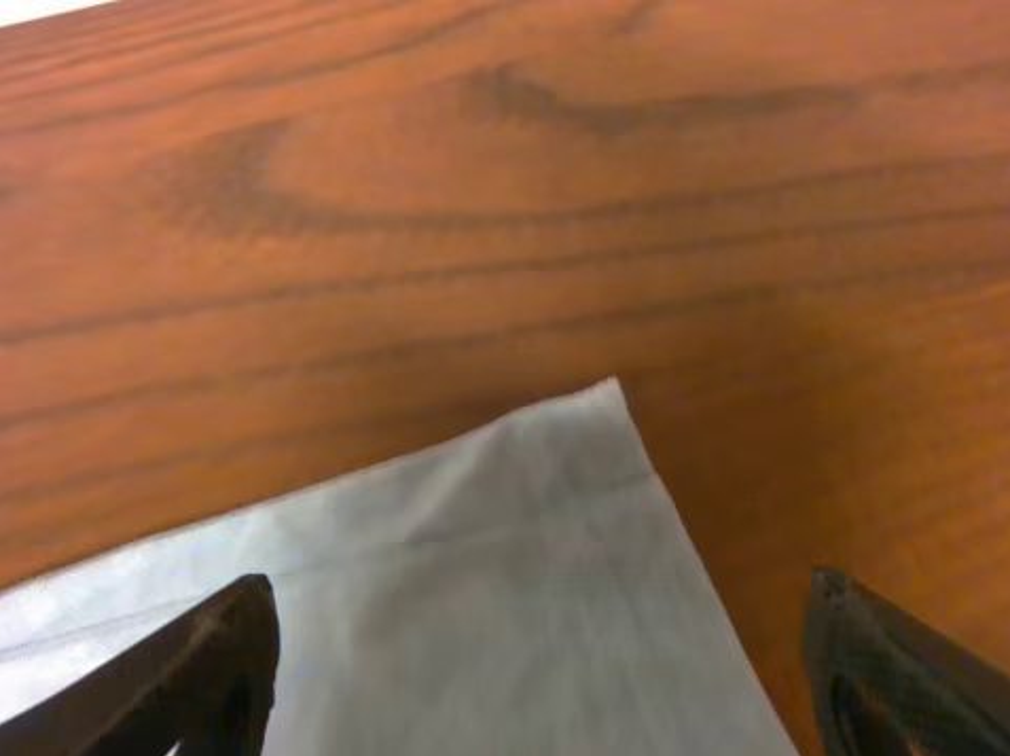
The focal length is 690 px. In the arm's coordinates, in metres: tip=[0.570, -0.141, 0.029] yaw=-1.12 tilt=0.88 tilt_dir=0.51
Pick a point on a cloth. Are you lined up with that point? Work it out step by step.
Cloth: at (498, 572)
Where the gripper would land, going straight down: (545, 649)
Error right in the image ≈ -0.008 m
Error up in the image ≈ 0.013 m
Image right, in the arm's axes = (cos(yaw), sin(yaw)) = (cos(-1.12), sin(-1.12)) = (0.436, -0.900)
Image up, in the arm's axes = (-sin(yaw), cos(yaw)) = (0.900, 0.436)
Move = error right · image right + error up · image up = -0.008 · (0.436, -0.900) + 0.013 · (0.900, 0.436) = (0.008, 0.013) m
New position = tip + move = (0.570, -0.141) + (0.008, 0.013) = (0.578, -0.128) m
Length of the move = √(0.008² + 0.013²) = 0.015 m
Lined up (within 0.02 m)? 0.015 < 0.02, so yes
